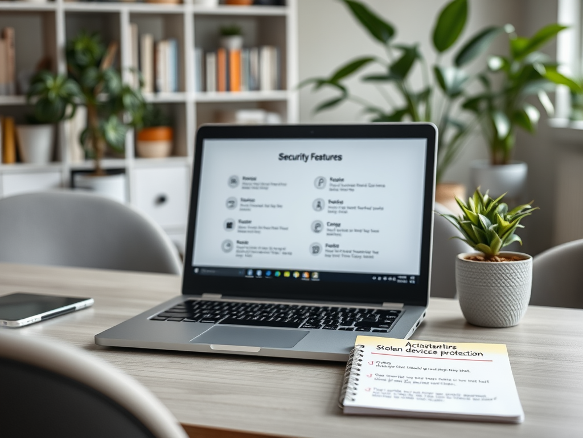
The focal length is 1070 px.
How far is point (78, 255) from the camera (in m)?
1.721
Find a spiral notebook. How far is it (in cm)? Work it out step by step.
Pixel: (431, 381)
Endpoints: (345, 374), (514, 386)
Apparent size = sqrt((514 - 345)**2 + (386 - 374)**2) = 169 px
Physical size ~ 16.1 cm
Depth = focal length * physical size / apparent size = 1070 * 16.1 / 169 = 101.9 cm
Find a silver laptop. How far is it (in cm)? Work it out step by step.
Pixel: (300, 242)
Endpoints: (97, 343), (433, 165)
Apparent size = sqrt((433 - 97)**2 + (343 - 165)**2) = 380 px
Physical size ~ 45.4 cm
Depth = focal length * physical size / apparent size = 1070 * 45.4 / 380 = 127.8 cm
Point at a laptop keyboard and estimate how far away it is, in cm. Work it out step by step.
Pixel: (281, 315)
Endpoints: (151, 317), (394, 319)
Apparent size = sqrt((394 - 151)**2 + (319 - 317)**2) = 243 px
Physical size ~ 27.5 cm
Depth = focal length * physical size / apparent size = 1070 * 27.5 / 243 = 121.1 cm
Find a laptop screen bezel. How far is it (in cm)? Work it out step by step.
Pixel: (315, 287)
Endpoints: (186, 242), (432, 205)
Apparent size = sqrt((432 - 186)**2 + (242 - 205)**2) = 249 px
Physical size ~ 29.9 cm
Depth = focal length * physical size / apparent size = 1070 * 29.9 / 249 = 128.5 cm
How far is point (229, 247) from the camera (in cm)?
132.1
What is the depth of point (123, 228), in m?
1.695
